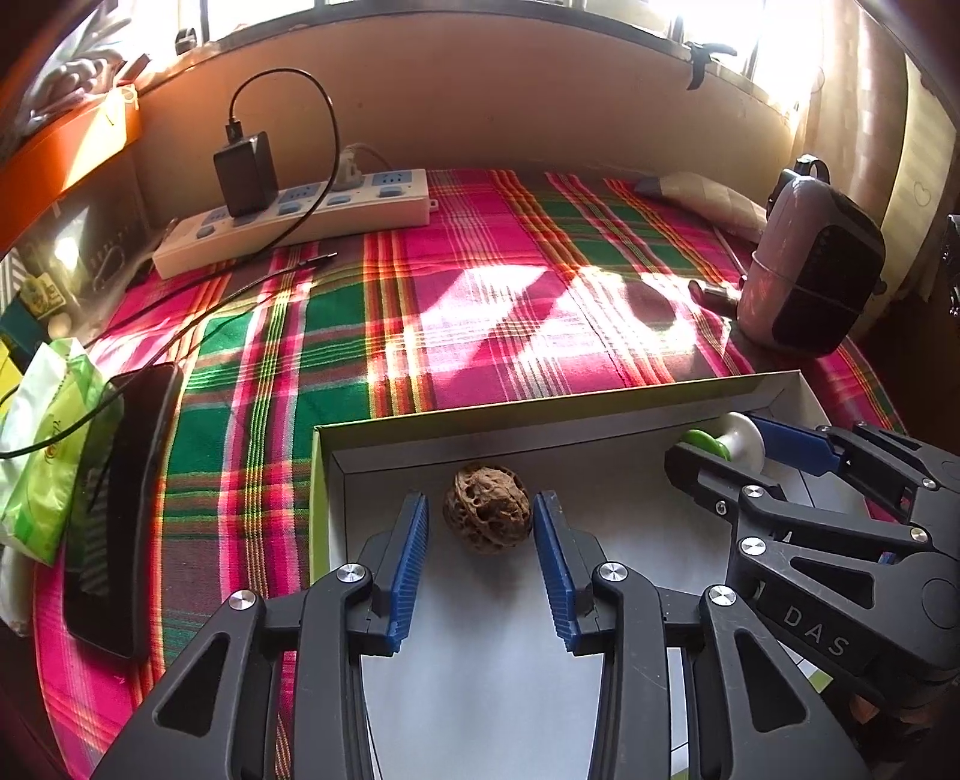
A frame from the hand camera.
With x increasing to the right across the image, is the x-coordinate of the spool less than that of the white power strip?
A) yes
B) no
-> B
Measuring how far the white power strip is from the spool, with the tape's end hooked on the white power strip, which way does the tape run across the photo: right or left?
A) left
B) right
-> B
If the white power strip and the spool were slid sideways until both sat on one line of sight from the camera, which would be hidden behind the other, the white power strip or the spool?
A) the white power strip
B) the spool
-> A
